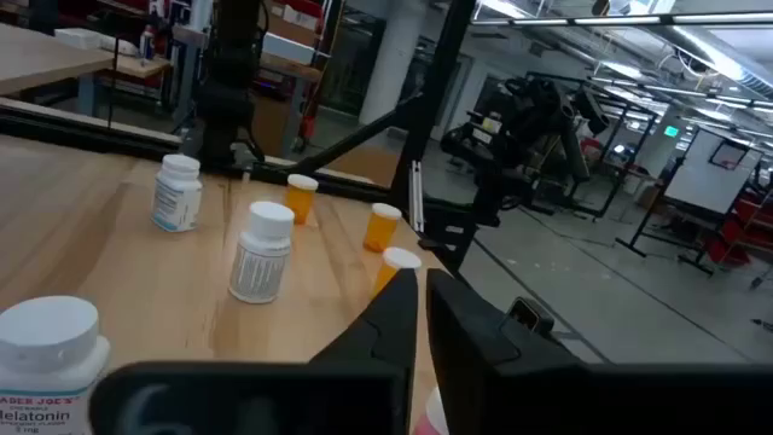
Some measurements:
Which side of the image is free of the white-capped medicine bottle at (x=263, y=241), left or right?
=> right
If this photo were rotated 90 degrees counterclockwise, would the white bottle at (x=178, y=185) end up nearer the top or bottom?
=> bottom
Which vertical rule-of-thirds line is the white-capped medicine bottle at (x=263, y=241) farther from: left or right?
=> right
